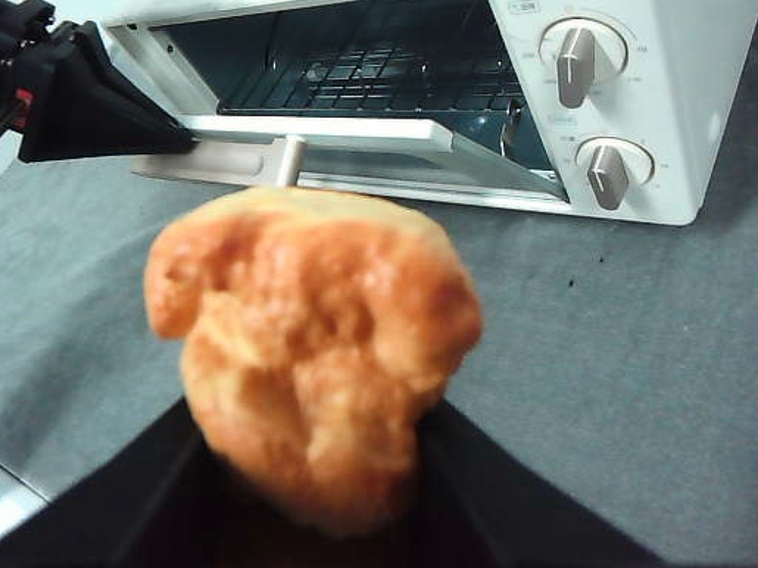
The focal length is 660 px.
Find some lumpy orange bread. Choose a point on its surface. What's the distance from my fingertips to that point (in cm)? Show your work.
Where the fingertips would meet: at (313, 383), depth ≈ 12.3 cm
Lumpy orange bread: at (314, 350), depth ≈ 8.5 cm
Forward = object depth − fingertip depth = 8.5 − 12.3 = -3.8 cm
Right of the fingertips ≈ 0.0 cm
Down from the fingertips ≈ -1.3 cm
Straight-line distance = √(forward² + right² + down²) = √((-3.8)² + 0.0² + (-1.3)²) = 4.0 cm
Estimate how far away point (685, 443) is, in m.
0.320
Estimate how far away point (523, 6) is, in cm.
28.7
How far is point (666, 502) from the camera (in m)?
0.310
